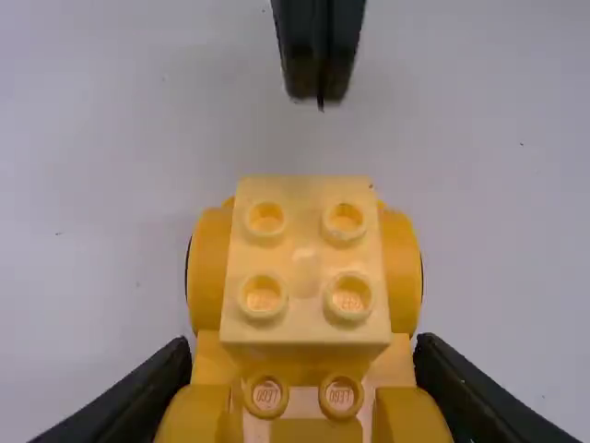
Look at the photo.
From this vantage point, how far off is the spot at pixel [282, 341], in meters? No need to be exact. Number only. 0.07
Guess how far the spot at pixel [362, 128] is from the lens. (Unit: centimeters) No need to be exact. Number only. 15
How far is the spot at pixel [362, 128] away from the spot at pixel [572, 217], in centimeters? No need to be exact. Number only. 9
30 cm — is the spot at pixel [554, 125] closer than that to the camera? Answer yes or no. Yes
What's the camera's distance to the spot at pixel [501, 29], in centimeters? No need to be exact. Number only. 20
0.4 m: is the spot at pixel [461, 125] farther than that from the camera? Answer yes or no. No
